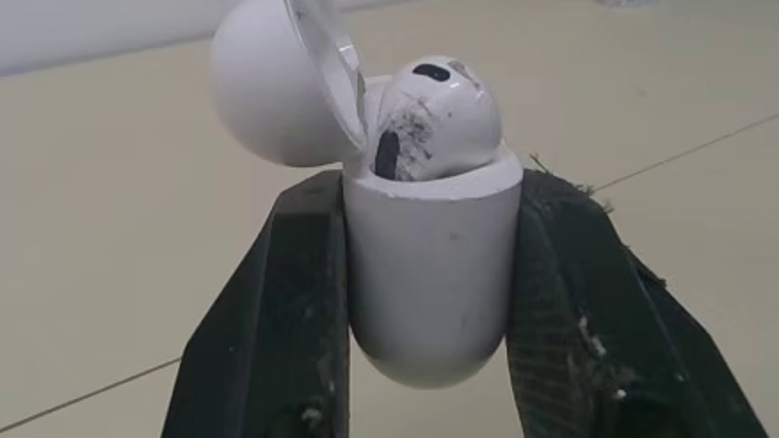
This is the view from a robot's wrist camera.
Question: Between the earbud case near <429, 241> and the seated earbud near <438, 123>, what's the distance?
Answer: Around 13 millimeters, point to point.

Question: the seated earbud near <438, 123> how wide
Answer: Around 14 millimeters across.

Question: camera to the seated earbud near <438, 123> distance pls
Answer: 76 millimeters from the camera.

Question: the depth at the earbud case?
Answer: Roughly 75 millimeters from the viewpoint.

